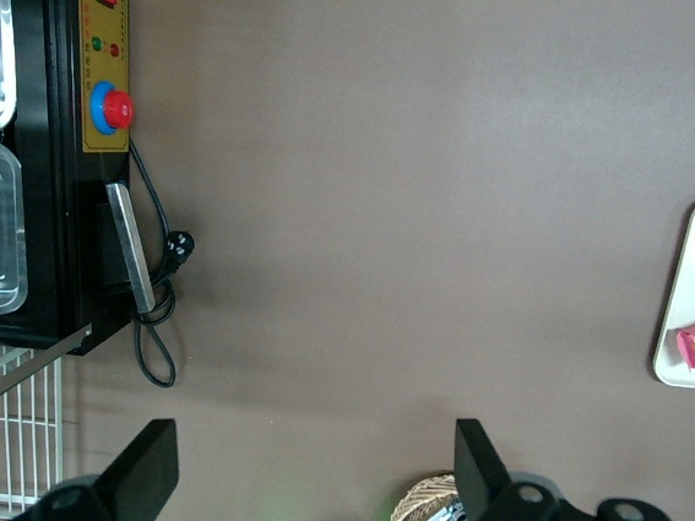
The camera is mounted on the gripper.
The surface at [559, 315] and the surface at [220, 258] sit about 451 mm from each other.
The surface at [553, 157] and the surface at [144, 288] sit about 505 mm from each other.
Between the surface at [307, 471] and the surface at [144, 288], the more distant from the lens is the surface at [307, 471].
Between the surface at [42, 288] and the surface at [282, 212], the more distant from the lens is the surface at [282, 212].
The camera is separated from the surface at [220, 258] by 628 mm.
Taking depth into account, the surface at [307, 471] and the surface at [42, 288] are 426 mm apart.
